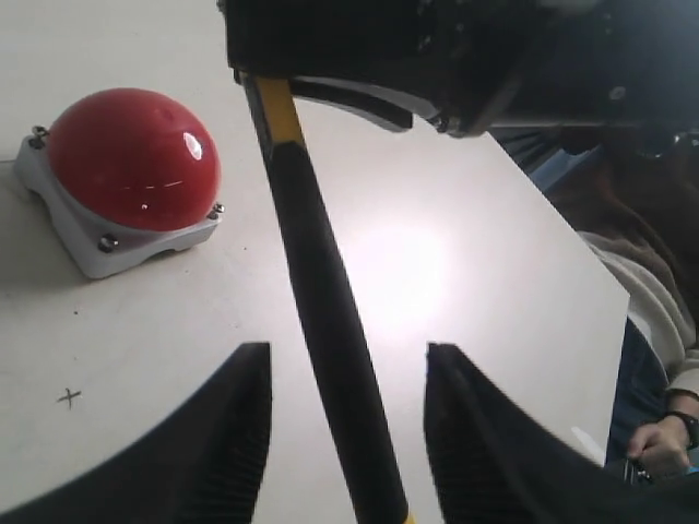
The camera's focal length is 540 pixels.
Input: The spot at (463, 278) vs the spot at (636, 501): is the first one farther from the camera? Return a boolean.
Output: True
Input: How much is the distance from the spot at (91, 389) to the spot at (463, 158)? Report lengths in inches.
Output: 22.0
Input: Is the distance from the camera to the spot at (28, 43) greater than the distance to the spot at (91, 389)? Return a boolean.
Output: True
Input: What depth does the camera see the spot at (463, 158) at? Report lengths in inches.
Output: 27.9
